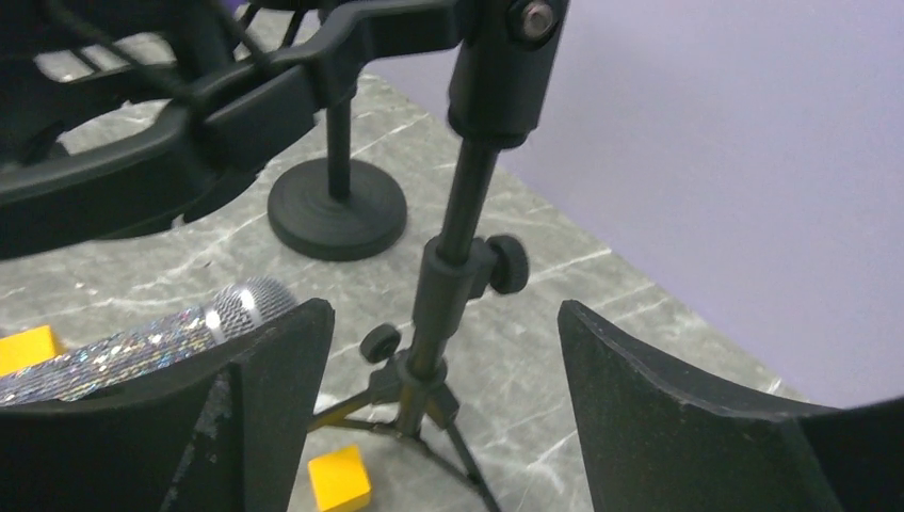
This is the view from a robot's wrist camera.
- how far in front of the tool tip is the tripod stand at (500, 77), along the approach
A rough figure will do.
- 1 centimeter.
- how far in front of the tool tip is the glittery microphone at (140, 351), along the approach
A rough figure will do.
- 3 centimeters.
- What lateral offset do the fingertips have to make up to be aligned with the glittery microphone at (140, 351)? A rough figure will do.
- 16 centimeters to the left.
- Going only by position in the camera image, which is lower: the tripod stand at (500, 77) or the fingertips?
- In the camera image, the fingertips appear lower than the tripod stand at (500, 77).
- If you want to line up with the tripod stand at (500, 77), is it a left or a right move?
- Right.
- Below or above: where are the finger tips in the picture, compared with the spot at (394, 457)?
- The finger tips appear above the spot at (394, 457) in the picture.
